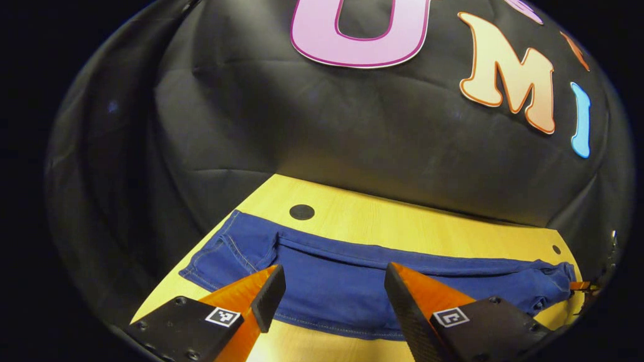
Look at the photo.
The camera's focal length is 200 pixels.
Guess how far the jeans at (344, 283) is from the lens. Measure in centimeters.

26.3 centimeters

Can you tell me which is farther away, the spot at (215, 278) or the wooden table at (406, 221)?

the wooden table at (406, 221)

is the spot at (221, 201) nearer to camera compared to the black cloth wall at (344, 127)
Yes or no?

no

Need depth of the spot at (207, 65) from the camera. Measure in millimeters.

401 millimeters

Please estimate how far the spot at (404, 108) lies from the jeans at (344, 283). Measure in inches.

14.4 inches

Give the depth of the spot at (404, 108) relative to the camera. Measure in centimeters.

33.8 centimeters

